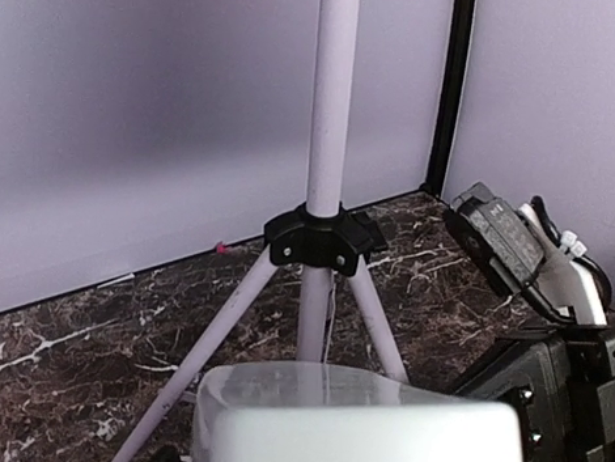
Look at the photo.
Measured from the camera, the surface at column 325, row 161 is 24.0 centimetres away.
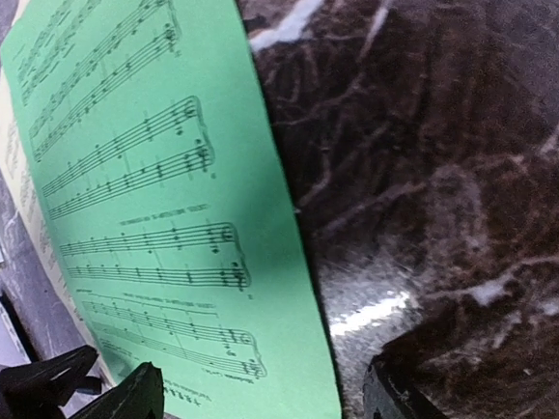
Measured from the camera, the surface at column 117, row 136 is 12.5 centimetres away.
